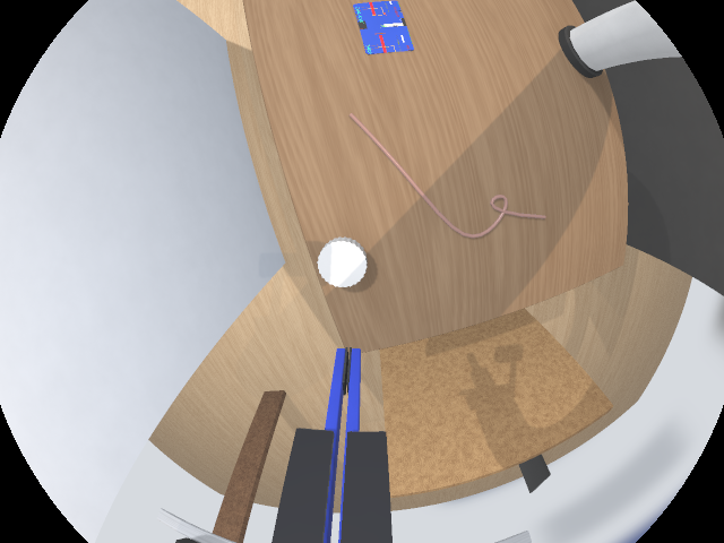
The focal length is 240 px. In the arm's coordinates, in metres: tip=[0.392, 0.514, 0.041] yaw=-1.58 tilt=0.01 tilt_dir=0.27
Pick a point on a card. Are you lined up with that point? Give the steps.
Card: pixel (382, 27)
Spot straight below the gripper: (356, 274)
Offset right in the picture ≈ 0.030 m
Offset up in the picture ≈ 0.290 m
Picture right, in the arm's axes = (cos(yaw), sin(yaw)) = (cos(-1.58), sin(-1.58)) = (-0.009, -1.000)
Picture up, in the arm's axes = (-sin(yaw), cos(yaw)) = (1.000, -0.009)
Move = offset right × picture right + offset up × picture up = 0.030 × (-0.009, -1.000) + 0.290 × (1.000, -0.009) = (0.290, -0.033) m
Goal = tip + move = (0.392, 0.514) + (0.290, -0.033) = (0.682, 0.481) m
Distance to move = √(0.290² + (-0.033)²) = 0.292 m
Lined up (within 0.02 m)? 0.292 ≥ 0.02, so no
